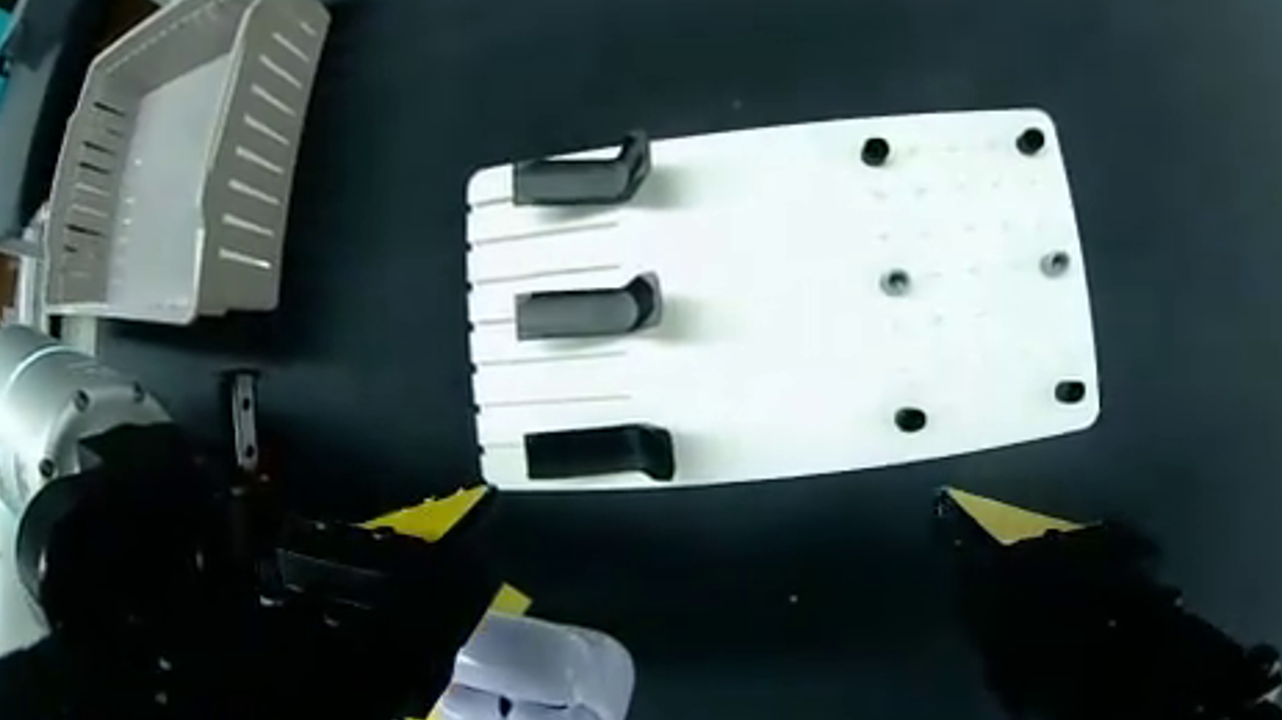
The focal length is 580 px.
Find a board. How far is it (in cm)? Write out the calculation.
Location: (762, 267)
Edge pixels: (758, 127), (795, 474)
Span in pixels = √((795 − 758)² + (474 − 127)²) = 349 px
Real span ≈ 16.0 cm
Depth = focal length × real span / span in pixels = 580 × 16.0 / 349 = 26.6 cm
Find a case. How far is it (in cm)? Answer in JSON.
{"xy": [541, 679], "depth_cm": 9.6}
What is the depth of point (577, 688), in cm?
9.7
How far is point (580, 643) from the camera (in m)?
0.101
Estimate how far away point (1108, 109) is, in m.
0.260
